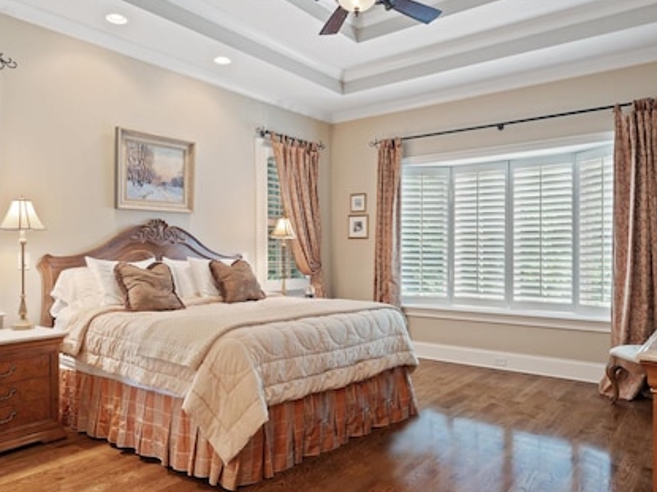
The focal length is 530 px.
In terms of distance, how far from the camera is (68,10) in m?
3.82

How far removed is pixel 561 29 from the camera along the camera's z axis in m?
4.53

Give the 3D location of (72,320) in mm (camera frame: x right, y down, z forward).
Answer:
(-1791, 521, 3635)

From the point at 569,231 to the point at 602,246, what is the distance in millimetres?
342

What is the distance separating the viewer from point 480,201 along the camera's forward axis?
581 cm

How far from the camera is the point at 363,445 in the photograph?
336 cm

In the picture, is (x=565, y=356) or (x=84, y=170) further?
(x=565, y=356)

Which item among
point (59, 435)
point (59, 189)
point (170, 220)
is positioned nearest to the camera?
point (59, 435)

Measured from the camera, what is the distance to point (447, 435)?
352 centimetres

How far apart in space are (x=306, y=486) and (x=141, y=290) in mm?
1790

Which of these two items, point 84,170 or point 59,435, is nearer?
point 59,435

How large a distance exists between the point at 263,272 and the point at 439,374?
2.13m

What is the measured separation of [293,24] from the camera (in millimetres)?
4536

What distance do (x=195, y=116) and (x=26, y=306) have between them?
7.60 feet

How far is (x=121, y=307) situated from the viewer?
371 cm

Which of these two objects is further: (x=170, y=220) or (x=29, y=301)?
(x=170, y=220)

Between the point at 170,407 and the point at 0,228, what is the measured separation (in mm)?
1750

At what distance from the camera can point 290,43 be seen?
493 centimetres

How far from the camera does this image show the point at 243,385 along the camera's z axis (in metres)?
2.72

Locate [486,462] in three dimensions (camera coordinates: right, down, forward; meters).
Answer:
(0.93, 1.27, 3.07)

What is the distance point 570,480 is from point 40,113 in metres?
4.26

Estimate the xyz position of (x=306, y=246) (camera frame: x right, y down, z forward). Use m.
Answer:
(-0.26, 0.00, 6.09)

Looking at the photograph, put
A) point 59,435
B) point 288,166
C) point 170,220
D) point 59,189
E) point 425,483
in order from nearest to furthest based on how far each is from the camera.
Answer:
point 425,483
point 59,435
point 59,189
point 170,220
point 288,166
